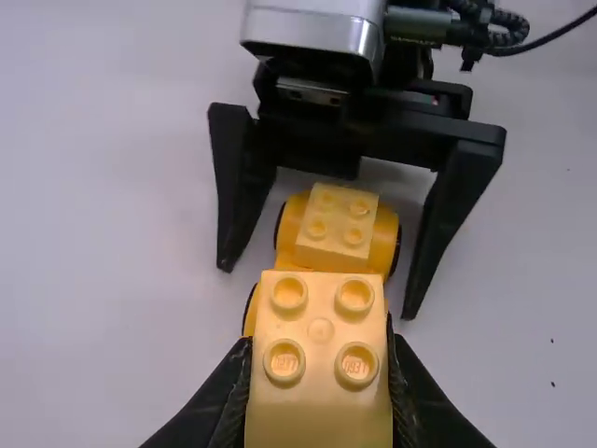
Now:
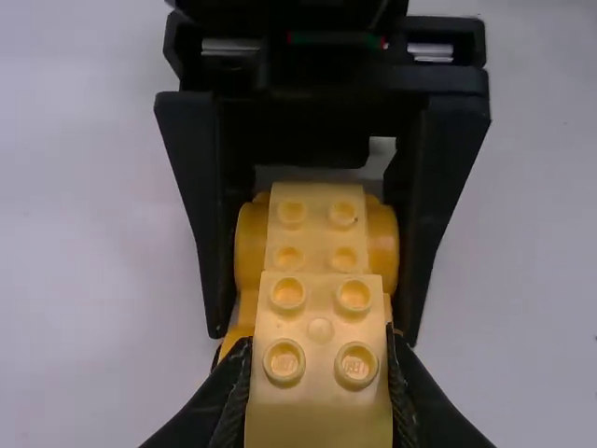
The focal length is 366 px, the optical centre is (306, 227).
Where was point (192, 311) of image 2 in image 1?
[237, 272]
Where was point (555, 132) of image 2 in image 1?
[553, 177]
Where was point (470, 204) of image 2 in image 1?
[466, 225]
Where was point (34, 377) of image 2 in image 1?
[125, 298]
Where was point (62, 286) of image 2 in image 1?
[149, 242]
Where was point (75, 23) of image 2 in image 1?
[180, 60]
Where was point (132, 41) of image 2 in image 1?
[220, 76]
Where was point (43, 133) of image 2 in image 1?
[148, 137]
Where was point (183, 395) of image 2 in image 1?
[222, 327]
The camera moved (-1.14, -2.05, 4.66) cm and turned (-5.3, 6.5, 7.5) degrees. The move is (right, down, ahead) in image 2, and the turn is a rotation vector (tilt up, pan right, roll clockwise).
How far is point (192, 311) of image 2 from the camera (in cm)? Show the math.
In image 1: (237, 272)
Lens distortion: small
Corrected for the turn = (237, 272) rotated by (5.3, -6.5, -7.5) degrees = (198, 250)
Shift in y = 250 - 311 = -61 px
Pixels from centre = 250 - 227 = 23 px
Depth = (focal length * move down - pixels from centre * move ahead) / shift = (366 * (-2.05) - 23 * 4.66) / (-61) = (-750.3 - 107.18) / (-61) = -857.48 / (-61) = 14.1 cm
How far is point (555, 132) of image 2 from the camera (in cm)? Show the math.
In image 1: (553, 177)
Lens distortion: small
Corrected for the turn = (553, 177) rotated by (5.3, -6.5, -7.5) degrees = (491, 118)
Shift in x = 491 - 555 = -64 px
Pixels from centre = 491 - 306 = 185 px
Depth = (focal length * move right - pixels from centre * move ahead) / shift = (366 * (-1.14) - 185 * 4.66) / (-64) = (-417.24 - 862.1) / (-64) = -1279.34 / (-64) = 20.0 cm
